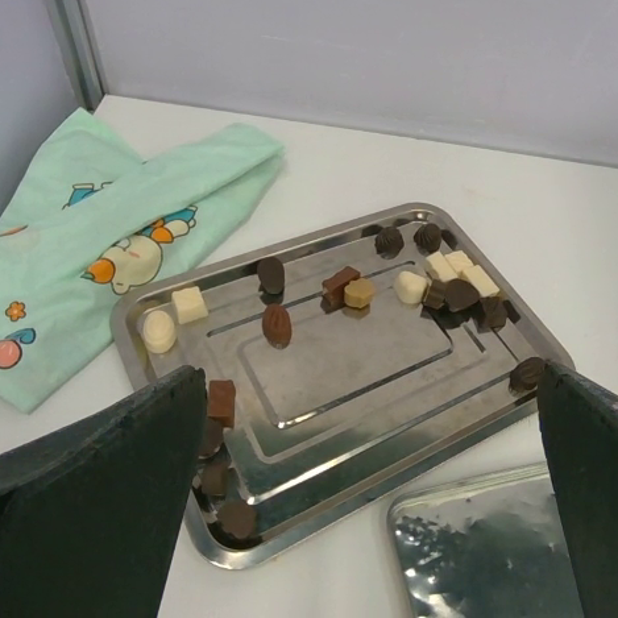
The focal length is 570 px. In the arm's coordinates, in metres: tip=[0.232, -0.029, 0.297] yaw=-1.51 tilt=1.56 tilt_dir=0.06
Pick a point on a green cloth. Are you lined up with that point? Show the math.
Green cloth: pixel (5, 307)
Spot straight below the gripper: (319, 604)
Gap right in the picture ≈ -0.262 m
Gap up in the picture ≈ 0.200 m
Picture right, in the arm's axes = (cos(yaw), sin(yaw)) = (cos(-1.51), sin(-1.51)) = (0.061, -0.998)
Picture up, in the arm's axes = (-sin(yaw), cos(yaw)) = (0.998, 0.061)
Move = gap right × picture right + gap up × picture up = -0.262 × (0.061, -0.998) + 0.200 × (0.998, 0.061) = (0.184, 0.274) m
Goal = tip + move = (0.232, -0.029) + (0.184, 0.274) = (0.416, 0.245) m
Length of the move = √(0.184² + 0.274²) = 0.330 m
Lined up (within 0.02 m)? 0.330 ≥ 0.02, so no
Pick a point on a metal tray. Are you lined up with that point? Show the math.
Metal tray: pixel (378, 397)
Spot straight below the gripper: (319, 604)
Gap right in the picture ≈ 0.040 m
Gap up in the picture ≈ 0.157 m
Picture right, in the arm's axes = (cos(yaw), sin(yaw)) = (cos(-1.51), sin(-1.51)) = (0.061, -0.998)
Picture up, in the arm's axes = (-sin(yaw), cos(yaw)) = (0.998, 0.061)
Move = gap right × picture right + gap up × picture up = 0.040 × (0.061, -0.998) + 0.157 × (0.998, 0.061) = (0.159, -0.030) m
Goal = tip + move = (0.232, -0.029) + (0.159, -0.030) = (0.391, -0.059) m
Length of the move = √(0.159² + (-0.030)²) = 0.162 m
Lined up (within 0.02 m)? 0.162 ≥ 0.02, so no
